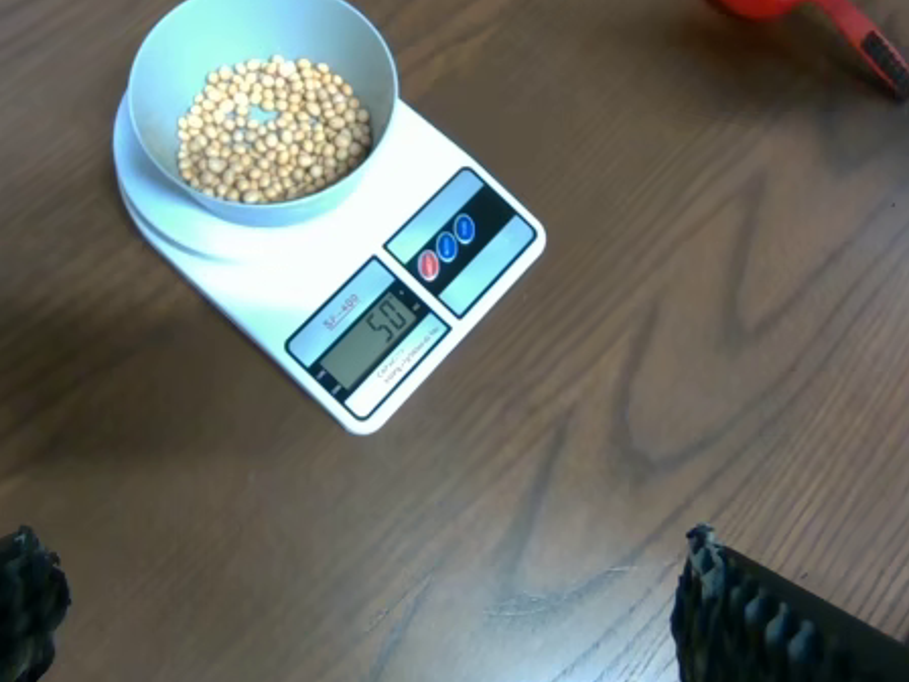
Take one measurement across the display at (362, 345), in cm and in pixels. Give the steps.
Physical span ≈ 5.1 cm
Opposite edges: (333, 375), (403, 305)
Span in pixels = √((403 − 333)² + (375 − 305)²) = 99 px
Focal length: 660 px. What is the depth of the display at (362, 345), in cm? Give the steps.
Depth = focal length × physical span ÷ span in pixels = 660 × 5.1 ÷ 99 = 34.0 cm
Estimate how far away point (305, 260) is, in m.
0.34
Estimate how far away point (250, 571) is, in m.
0.32
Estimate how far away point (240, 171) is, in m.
0.32
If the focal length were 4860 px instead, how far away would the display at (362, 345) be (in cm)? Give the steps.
Depth = focal length × physical span ÷ span in pixels = 4860 × 5.1 ÷ 99 = 250.4 cm
